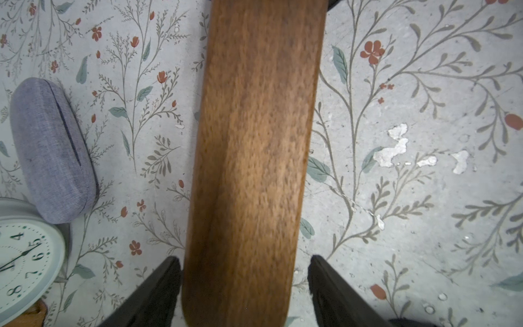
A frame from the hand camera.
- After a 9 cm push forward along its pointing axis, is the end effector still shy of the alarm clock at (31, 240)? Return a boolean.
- false
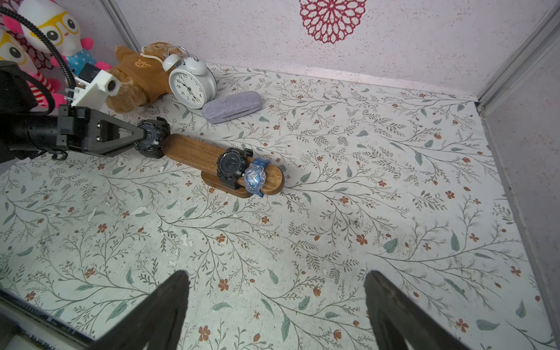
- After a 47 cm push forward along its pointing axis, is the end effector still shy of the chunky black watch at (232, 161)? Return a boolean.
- false
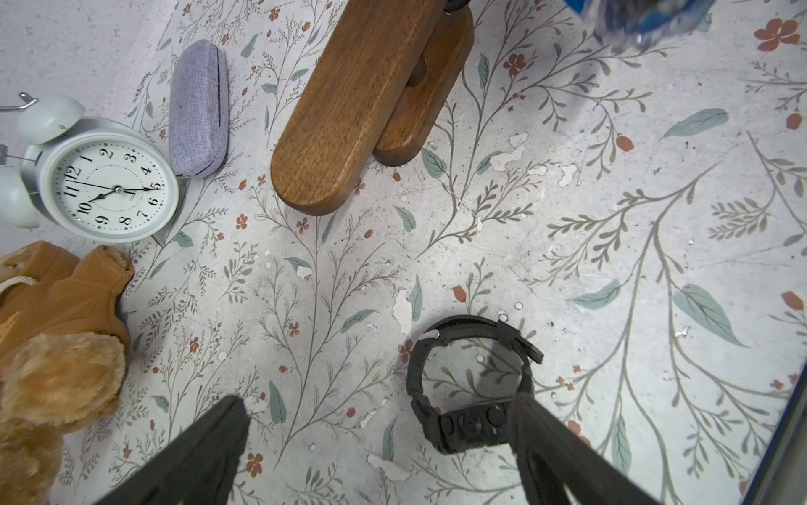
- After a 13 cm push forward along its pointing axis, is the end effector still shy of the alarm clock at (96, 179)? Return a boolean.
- true
